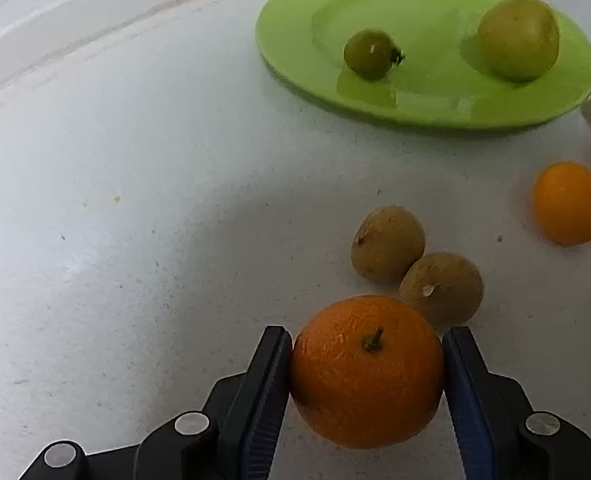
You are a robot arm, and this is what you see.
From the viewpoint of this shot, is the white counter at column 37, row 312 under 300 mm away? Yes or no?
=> yes
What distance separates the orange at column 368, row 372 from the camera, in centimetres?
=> Its depth is about 9.8 cm.
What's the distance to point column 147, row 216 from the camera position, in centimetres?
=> Maybe 20.3 cm.
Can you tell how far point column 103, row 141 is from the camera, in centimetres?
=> Around 24.1 cm.
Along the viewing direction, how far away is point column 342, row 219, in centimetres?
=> Around 19.2 cm.
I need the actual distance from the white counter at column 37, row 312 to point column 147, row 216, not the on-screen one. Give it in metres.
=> It's about 0.068 m.
